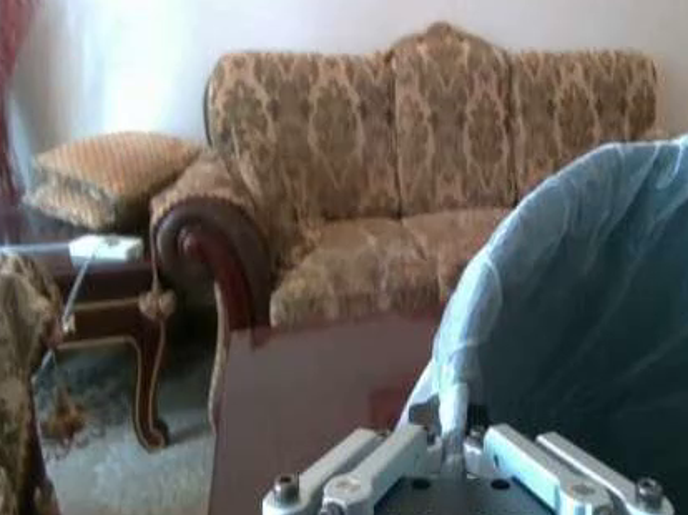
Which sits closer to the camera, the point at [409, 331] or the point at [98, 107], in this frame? The point at [409, 331].
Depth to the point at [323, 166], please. Somewhere near 2.26 metres.
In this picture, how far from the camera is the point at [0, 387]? It's about 1.14 metres away.
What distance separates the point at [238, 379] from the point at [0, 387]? 0.44 metres
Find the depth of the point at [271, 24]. About 2.47 metres from the camera.
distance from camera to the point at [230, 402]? It's roughly 1.07 metres from the lens.
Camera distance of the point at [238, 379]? It's roughly 1.14 metres from the lens.
